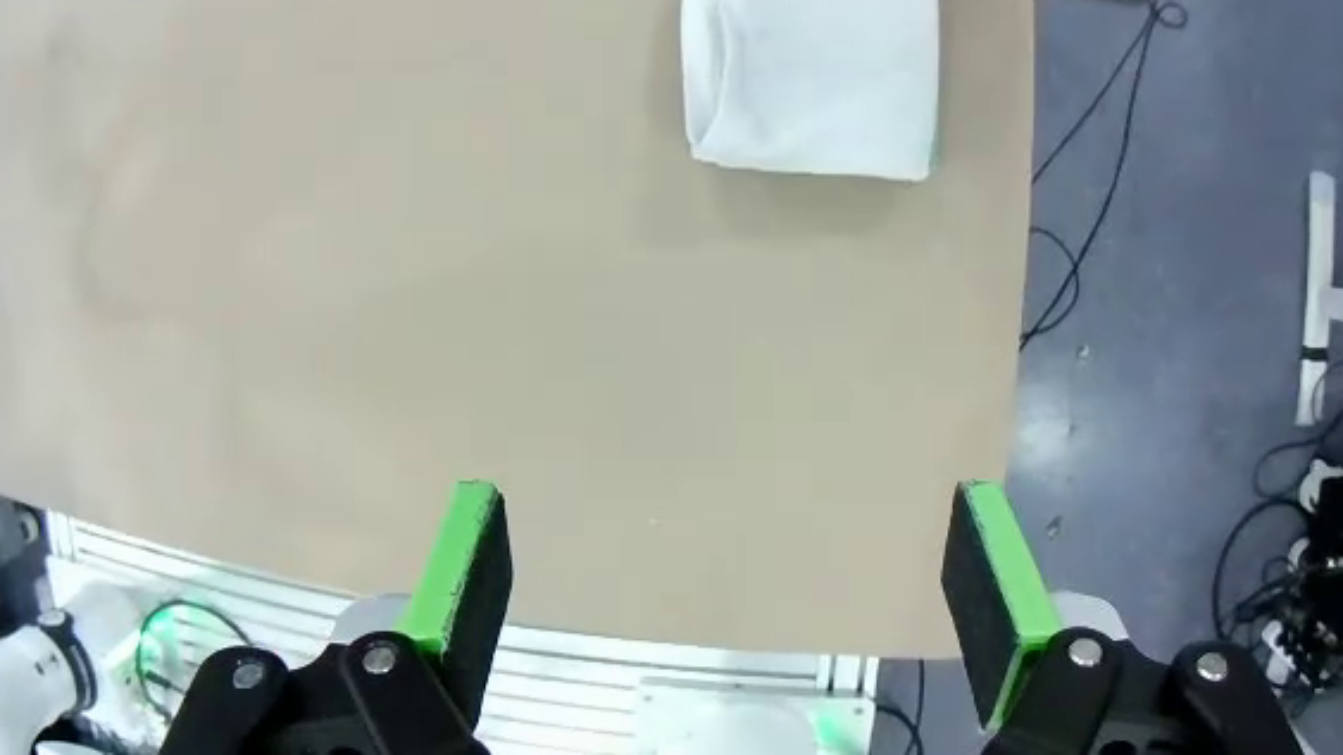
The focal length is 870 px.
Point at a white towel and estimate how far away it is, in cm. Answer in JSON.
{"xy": [810, 25], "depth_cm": 58.4}
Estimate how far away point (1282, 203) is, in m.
1.43
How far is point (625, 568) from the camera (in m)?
0.67
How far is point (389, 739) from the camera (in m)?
0.08
